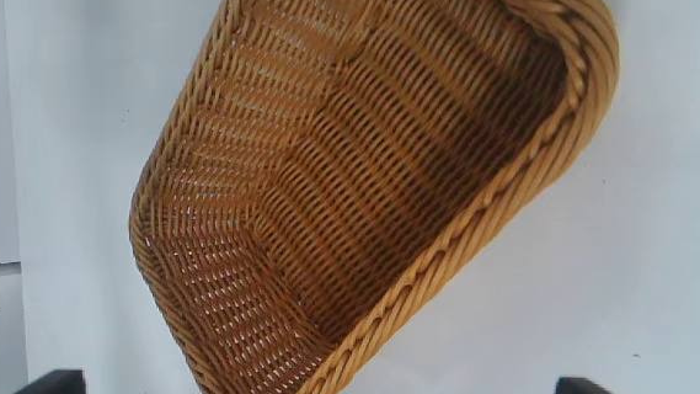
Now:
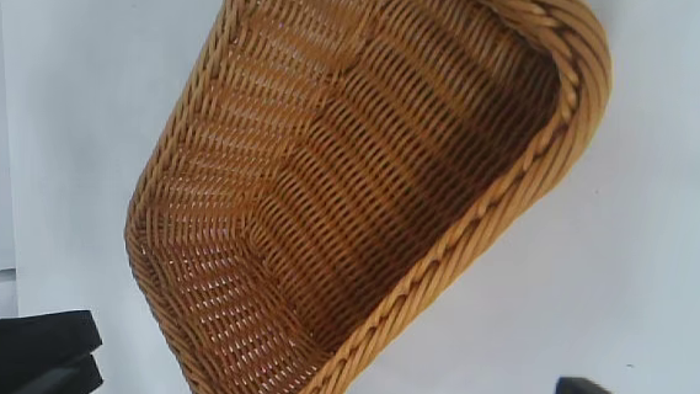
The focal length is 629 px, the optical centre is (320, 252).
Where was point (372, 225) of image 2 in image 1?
[376, 216]
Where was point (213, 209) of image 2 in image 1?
[217, 201]
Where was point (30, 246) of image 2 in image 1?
[34, 239]
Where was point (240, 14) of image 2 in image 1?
[243, 3]
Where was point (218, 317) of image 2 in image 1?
[223, 308]
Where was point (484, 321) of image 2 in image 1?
[489, 312]
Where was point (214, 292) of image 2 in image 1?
[219, 283]
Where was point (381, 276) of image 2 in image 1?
[386, 267]
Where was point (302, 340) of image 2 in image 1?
[306, 331]
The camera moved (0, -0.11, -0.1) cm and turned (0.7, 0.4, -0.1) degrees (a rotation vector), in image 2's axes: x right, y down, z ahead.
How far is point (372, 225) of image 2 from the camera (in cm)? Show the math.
Same point in image 1: (376, 216)
Lens distortion: small
Without the rotation = (376, 216) rotated by (-0.7, -0.4, 0.1) degrees = (372, 224)
Disparity in y = 224 − 225 = -1 px, too small to triangulate
Depth by eye ≈ 37.0 cm
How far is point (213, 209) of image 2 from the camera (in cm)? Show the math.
Same point in image 1: (217, 201)
Lens distortion: small
Without the rotation = (217, 201) rotated by (-0.7, -0.4, 0.1) degrees = (213, 208)
Disparity in y = 208 − 209 = -1 px, too small to triangulate
Depth by eye ≈ 41.7 cm
